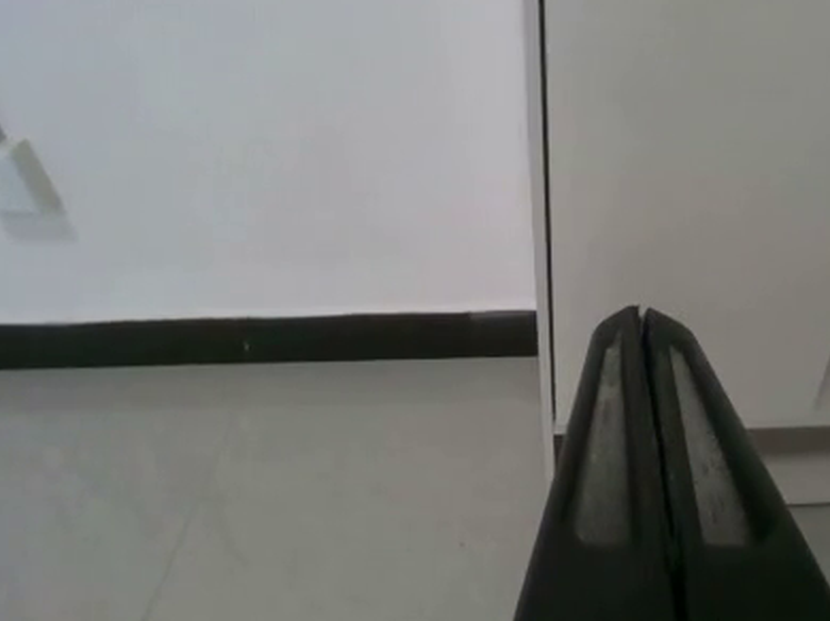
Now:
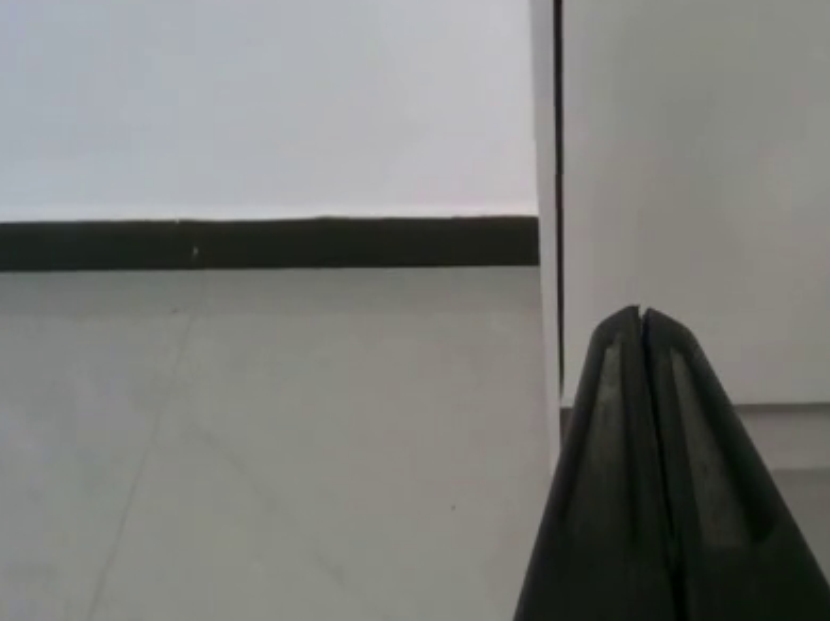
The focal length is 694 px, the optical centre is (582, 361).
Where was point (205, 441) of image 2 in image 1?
[246, 495]
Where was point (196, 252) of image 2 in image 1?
[248, 345]
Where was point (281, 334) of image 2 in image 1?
[316, 410]
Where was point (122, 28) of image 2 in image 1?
[220, 164]
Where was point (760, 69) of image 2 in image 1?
[678, 142]
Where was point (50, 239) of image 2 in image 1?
[127, 336]
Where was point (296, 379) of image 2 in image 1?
[327, 445]
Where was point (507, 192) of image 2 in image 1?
[509, 290]
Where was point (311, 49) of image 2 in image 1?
[361, 177]
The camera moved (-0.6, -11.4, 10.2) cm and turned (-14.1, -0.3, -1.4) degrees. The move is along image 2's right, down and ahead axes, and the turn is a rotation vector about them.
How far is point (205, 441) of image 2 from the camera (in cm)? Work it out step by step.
In image 1: (246, 495)
Lens distortion: small
With the camera's turn undone = (246, 495) rotated by (14.1, 0.3, 1.4) degrees = (255, 314)
Disparity in y = 314 - 441 = -127 px
Pixels from centre = 314 - 361 = -47 px
Depth = (focal length · move down - pixels from centre · move ahead) / disparity = (694 · (-11.4) - (-47) · 10.2) / (-127) = (-7911.6 - (-479.4)) / (-127) = -7432.2 / (-127) = 58.5 cm
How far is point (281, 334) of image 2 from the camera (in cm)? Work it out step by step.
In image 1: (316, 410)
Lens distortion: small
With the camera's turn undone = (316, 410) rotated by (14.1, 0.3, 1.4) degrees = (317, 231)
Disparity in y = 231 - 334 = -103 px
Pixels from centre = 231 - 361 = -130 px
Depth = (focal length · move down - pixels from centre · move ahead) / disparity = (694 · (-11.4) - (-130) · 10.2) / (-103) = (-7911.6 - (-1326)) / (-103) = -6585.6 / (-103) = 63.9 cm
